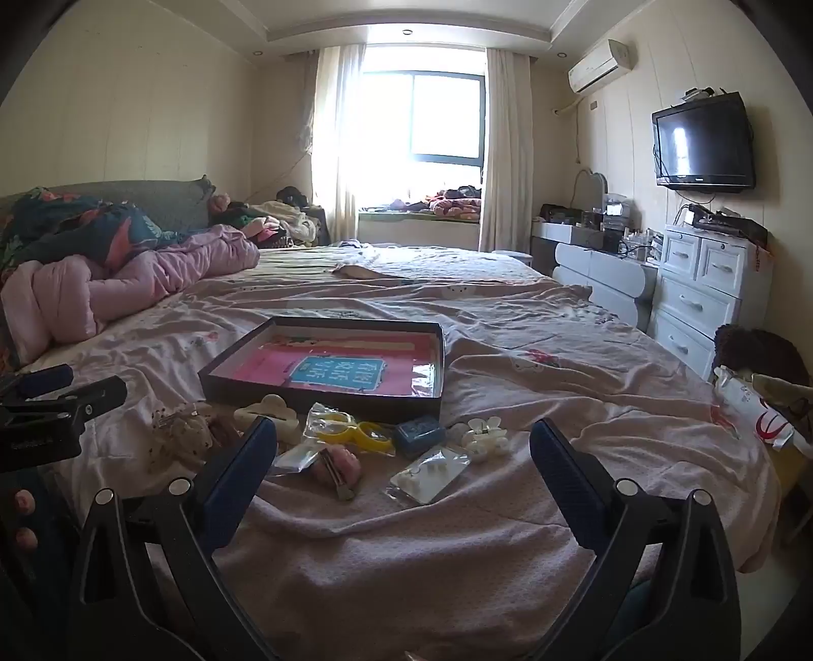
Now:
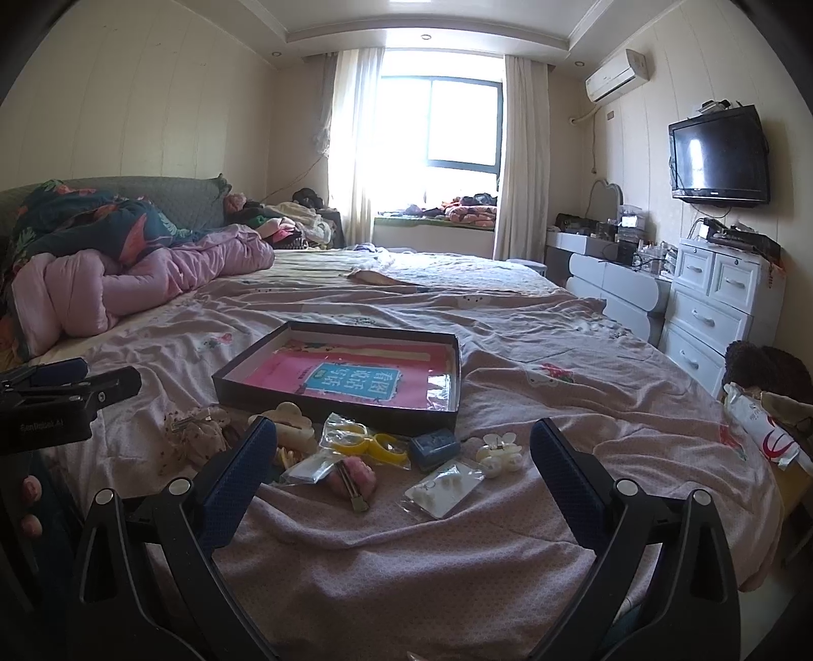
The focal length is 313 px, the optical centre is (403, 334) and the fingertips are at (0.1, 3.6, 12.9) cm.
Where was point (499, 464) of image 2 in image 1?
[485, 448]
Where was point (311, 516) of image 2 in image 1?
[296, 505]
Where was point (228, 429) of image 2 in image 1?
[215, 425]
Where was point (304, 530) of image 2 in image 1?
[289, 519]
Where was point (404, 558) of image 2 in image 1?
[390, 544]
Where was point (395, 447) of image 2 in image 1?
[379, 434]
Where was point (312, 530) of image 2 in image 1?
[297, 519]
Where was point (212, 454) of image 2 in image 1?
[199, 449]
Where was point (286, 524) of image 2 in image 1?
[271, 514]
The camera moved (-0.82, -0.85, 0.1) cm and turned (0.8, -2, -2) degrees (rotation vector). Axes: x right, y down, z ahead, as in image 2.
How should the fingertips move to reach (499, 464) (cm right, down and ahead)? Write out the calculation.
In image 1: (485, 448)
Lens distortion: small
With the camera's turn undone = (485, 448) rotated by (-0.8, 2, 2) degrees = (493, 457)
Disparity in y = 457 − 464 = -7 px, too small to triangulate
Depth by eye ≈ 26.4 cm
Right of the camera ≈ 9.0 cm
Down from the camera ≈ 12.1 cm
From the fingertips = (right, down, depth) − fingertips = (9.0, 12.1, 26.4) − (0.1, 3.6, 12.9) = (8.9, 8.5, 13.5) cm
Would closing now pinch that exact spot? no
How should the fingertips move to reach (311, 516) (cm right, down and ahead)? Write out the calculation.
In image 1: (296, 505)
Lens distortion: too large to triangulate
Depth by eye ≈ 20.6 cm
Right of the camera ≈ -7.1 cm
Down from the camera ≈ 14.2 cm
From the fingertips = (right, down, depth) − fingertips = (-7.1, 14.2, 20.6) − (0.1, 3.6, 12.9) = (-7.2, 10.6, 7.7) cm
Would closing now pinch that exact spot? no
